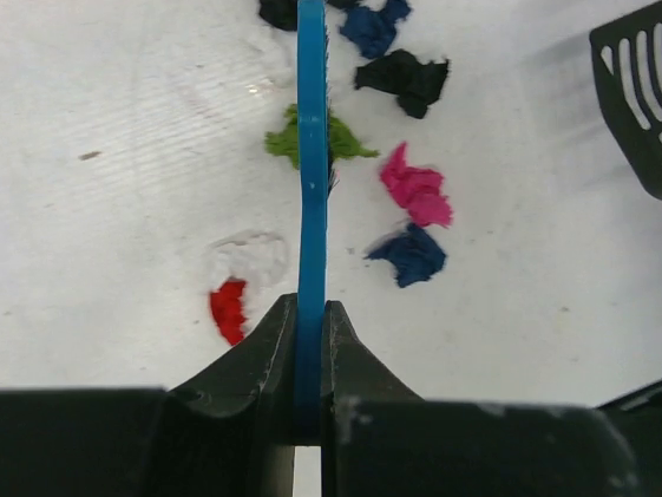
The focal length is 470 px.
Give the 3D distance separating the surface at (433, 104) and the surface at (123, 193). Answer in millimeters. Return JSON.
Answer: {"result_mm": 218}
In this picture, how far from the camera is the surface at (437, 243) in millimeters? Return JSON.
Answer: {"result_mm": 347}
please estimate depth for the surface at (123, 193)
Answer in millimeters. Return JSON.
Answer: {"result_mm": 305}
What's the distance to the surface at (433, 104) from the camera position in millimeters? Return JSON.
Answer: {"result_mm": 323}
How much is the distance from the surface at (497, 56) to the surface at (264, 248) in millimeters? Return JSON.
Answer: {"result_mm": 209}
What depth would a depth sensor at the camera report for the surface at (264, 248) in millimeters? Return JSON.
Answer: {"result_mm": 320}
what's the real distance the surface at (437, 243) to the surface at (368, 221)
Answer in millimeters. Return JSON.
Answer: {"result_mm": 55}
